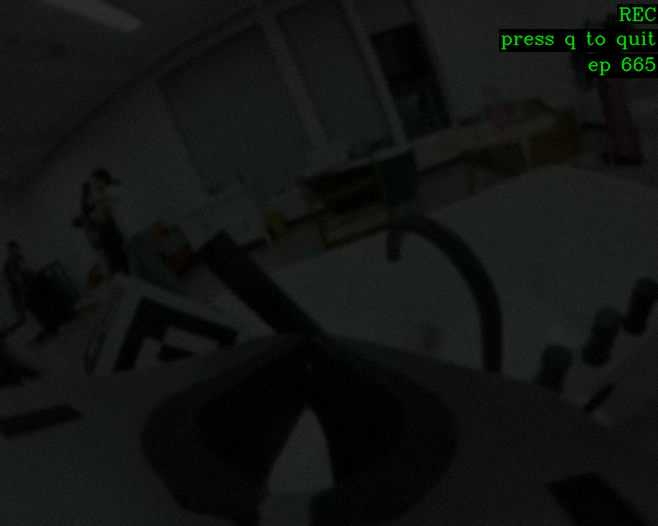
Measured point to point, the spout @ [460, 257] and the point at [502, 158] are 9ft apart.
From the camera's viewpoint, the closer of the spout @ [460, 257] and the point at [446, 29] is the spout @ [460, 257].
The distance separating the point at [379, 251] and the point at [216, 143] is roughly 9ft.
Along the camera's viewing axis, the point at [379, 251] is 3ft out.
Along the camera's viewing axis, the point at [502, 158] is 7ft out.
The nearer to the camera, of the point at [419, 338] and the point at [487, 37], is the point at [419, 338].
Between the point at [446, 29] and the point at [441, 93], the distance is 3ft.
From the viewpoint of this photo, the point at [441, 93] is 9ft away.
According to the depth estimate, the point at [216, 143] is 9ft from the camera.
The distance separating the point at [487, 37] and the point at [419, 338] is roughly 12ft.
